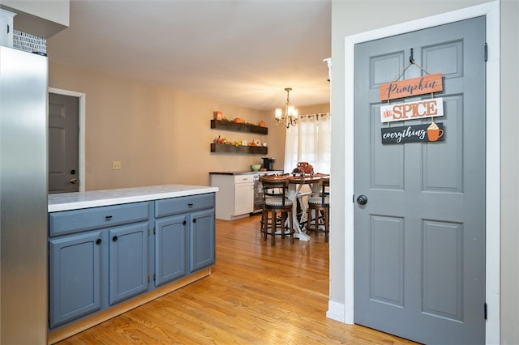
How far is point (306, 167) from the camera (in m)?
5.08
